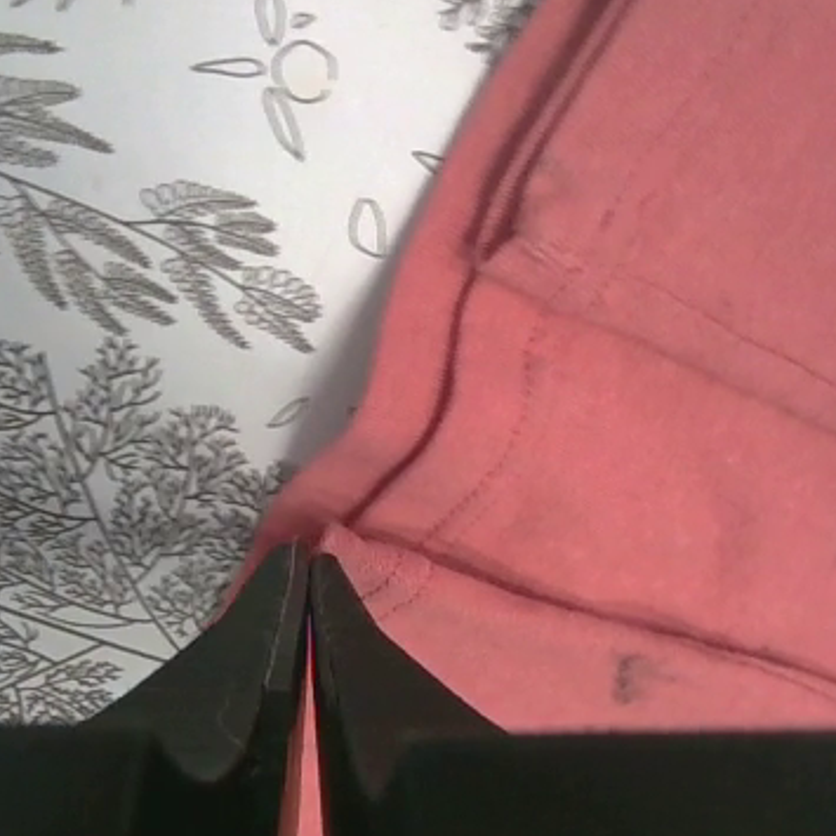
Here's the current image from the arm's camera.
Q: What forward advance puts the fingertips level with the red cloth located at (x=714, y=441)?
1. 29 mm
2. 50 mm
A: 1
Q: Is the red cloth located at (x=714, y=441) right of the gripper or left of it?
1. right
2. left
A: 1
